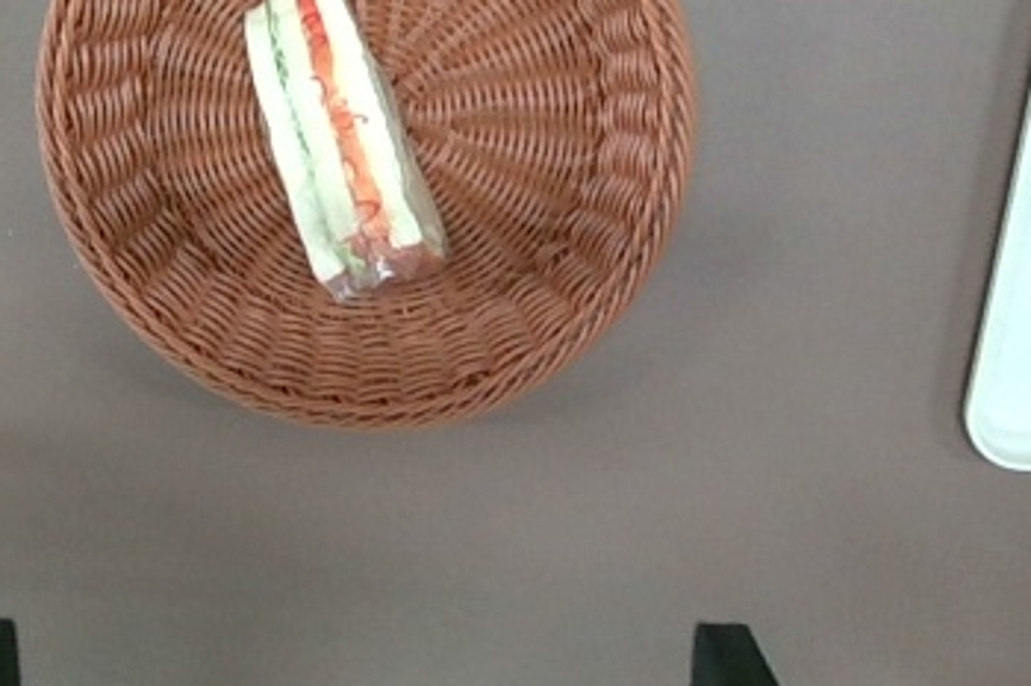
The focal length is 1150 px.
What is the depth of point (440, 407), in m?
0.547
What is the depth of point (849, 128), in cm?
56.5
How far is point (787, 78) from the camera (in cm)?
55.9
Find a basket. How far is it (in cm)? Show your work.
Position in the image: (531, 113)
Edge pixels: (39, 100), (693, 100)
Size in pixels = 693 - 39 = 654 px
Physical size ≈ 29.2 cm
Distance from the camera = focal length × physical size / size in pixels = 1150 × 29.2 / 654 = 51.3 cm
